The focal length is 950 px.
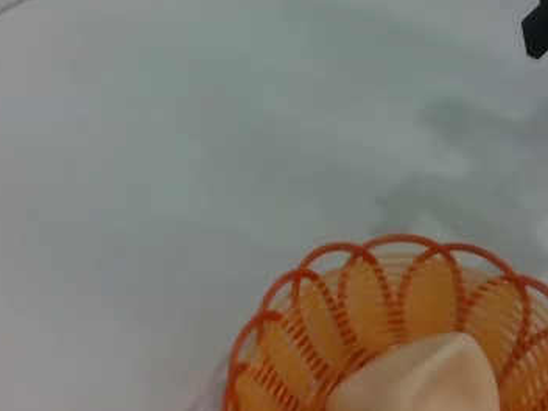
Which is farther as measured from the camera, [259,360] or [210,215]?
[210,215]

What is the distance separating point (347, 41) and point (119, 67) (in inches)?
6.70

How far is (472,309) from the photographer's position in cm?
40.9

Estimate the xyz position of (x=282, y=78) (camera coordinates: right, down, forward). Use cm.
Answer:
(0.5, -8.1, 60.3)

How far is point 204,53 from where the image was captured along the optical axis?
2.002 ft

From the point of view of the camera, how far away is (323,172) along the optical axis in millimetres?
527

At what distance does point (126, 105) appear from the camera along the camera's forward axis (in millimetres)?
547

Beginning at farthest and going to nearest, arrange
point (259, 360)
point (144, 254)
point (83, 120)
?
point (83, 120) > point (144, 254) > point (259, 360)

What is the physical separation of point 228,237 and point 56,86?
0.513 ft

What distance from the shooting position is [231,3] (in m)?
0.676

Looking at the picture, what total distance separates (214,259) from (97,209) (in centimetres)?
6.5

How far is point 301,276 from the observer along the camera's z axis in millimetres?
380

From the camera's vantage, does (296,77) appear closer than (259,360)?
No

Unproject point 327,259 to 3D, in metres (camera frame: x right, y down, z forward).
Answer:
(0.026, 0.026, 0.463)

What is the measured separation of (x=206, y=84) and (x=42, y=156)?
12.6 centimetres

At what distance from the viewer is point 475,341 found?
36.6cm

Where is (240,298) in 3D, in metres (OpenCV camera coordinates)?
(-0.015, 0.042, 0.435)

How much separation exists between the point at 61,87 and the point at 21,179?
0.092m

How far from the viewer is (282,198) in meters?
0.500

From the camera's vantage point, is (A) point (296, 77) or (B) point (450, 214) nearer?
(B) point (450, 214)

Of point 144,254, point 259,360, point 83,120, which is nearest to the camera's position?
point 259,360

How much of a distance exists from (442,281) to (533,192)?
0.524ft

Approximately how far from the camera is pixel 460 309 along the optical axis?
41.0 cm
